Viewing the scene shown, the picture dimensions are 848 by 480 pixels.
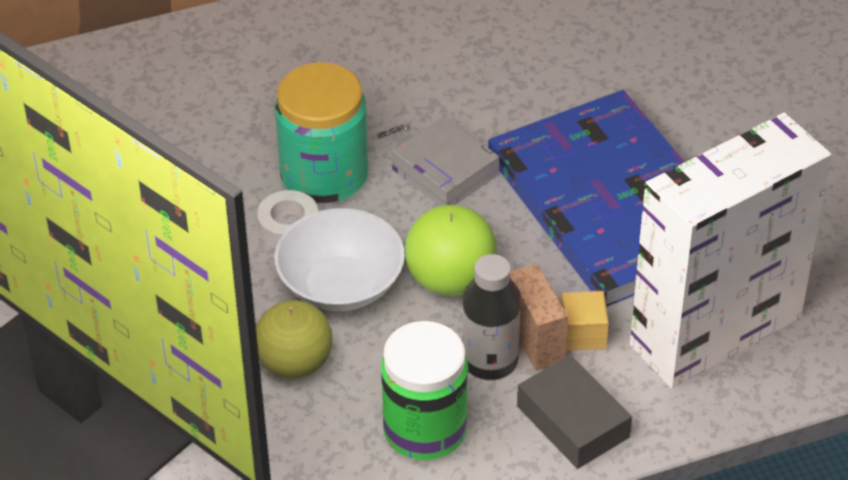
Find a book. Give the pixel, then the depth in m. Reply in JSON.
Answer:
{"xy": [589, 184], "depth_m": 2.010}

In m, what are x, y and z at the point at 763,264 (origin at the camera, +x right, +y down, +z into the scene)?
(0.291, 0.021, 1.824)

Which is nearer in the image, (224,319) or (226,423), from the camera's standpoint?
(224,319)

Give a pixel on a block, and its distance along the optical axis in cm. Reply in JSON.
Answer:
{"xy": [585, 320], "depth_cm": 187.5}

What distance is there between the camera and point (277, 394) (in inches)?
73.60

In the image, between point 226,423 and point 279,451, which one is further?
point 279,451

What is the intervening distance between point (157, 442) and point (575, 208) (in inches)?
17.86

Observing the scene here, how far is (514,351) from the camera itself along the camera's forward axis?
6.122 ft

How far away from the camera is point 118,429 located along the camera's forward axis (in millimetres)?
1832

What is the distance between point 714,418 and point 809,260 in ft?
0.534

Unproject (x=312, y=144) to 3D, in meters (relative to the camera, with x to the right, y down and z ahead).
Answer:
(-0.103, -0.088, 1.963)

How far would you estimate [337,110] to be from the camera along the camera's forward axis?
1.950 m

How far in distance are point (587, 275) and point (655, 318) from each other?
12.0 centimetres

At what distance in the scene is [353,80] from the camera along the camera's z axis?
1.978 m

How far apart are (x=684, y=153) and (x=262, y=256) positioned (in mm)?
425

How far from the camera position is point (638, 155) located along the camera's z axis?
2.036 metres

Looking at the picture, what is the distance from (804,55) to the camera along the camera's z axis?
2165 millimetres

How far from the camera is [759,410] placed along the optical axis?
1.854 metres
